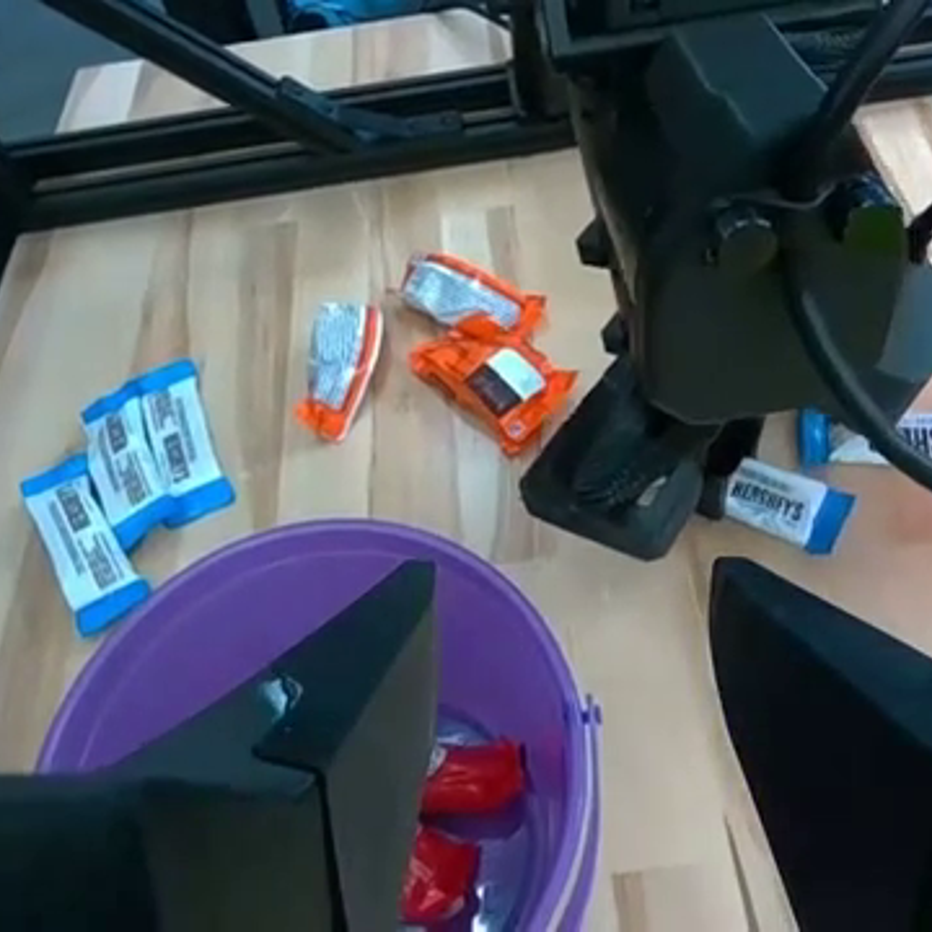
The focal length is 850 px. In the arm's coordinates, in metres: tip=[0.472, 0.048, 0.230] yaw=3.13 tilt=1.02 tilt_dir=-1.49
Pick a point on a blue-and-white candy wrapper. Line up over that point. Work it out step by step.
Blue-and-white candy wrapper: pixel (102, 591)
Where the gripper would land: (641, 915)
Error right in the picture ≈ -0.223 m
Error up in the picture ≈ 0.125 m
Picture right, in the arm's axes = (cos(yaw), sin(yaw)) = (cos(3.13), sin(3.13)) = (-1.000, 0.012)
Picture up, in the arm's axes = (-sin(yaw), cos(yaw)) = (-0.012, -1.000)
Move = error right × picture right + error up × picture up = -0.223 × (-1.000, 0.012) + 0.125 × (-0.012, -1.000) = (0.222, -0.128) m
Target = tip + move = (0.472, 0.048) + (0.222, -0.128) = (0.694, -0.080) m
Length of the move = √(0.222² + (-0.128)²) = 0.256 m
Lined up before moving (within 0.02 m)? 0.256 ≥ 0.02, so no
